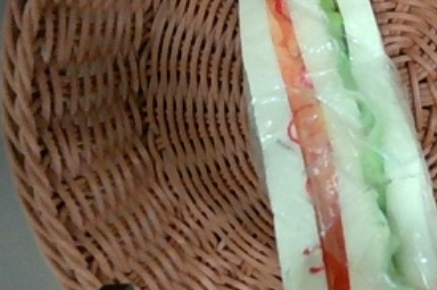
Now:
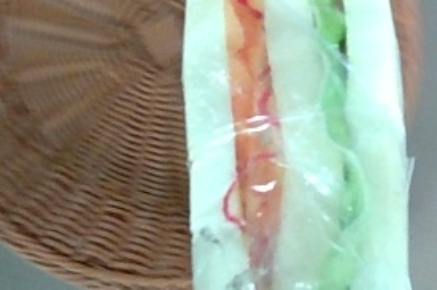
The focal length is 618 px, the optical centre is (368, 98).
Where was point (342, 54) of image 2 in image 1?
moved
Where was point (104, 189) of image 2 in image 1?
[226, 262]
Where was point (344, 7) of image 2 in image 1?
moved
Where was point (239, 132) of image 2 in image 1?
moved
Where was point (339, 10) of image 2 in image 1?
moved
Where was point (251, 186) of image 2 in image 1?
moved
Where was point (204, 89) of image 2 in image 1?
moved
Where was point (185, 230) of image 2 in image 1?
out of view
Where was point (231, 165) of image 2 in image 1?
moved
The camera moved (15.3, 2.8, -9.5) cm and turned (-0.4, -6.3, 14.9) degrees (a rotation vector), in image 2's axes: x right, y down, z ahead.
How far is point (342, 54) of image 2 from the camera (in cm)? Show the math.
Match in image 1: it moved, so can't triangulate
Depth ~ 12.7 cm
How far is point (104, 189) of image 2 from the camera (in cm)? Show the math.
Match in image 1: (226, 262)
Lens distortion: small
With the camera's turn undone = (226, 262) rotated by (0.4, 6.3, -14.9) degrees = (341, 277)
Disparity in x = 341 - 104 = 237 px
Pixels from centre = 341 - 368 = -27 px
Depth = (focal length * move right - pixels from centre * move ahead) / disparity = (618 * 15.3 - (-27) * (-9.5)) / 237 = (9455.4 - 256.5) / 237 = 9198.9 / 237 = 38.8 cm
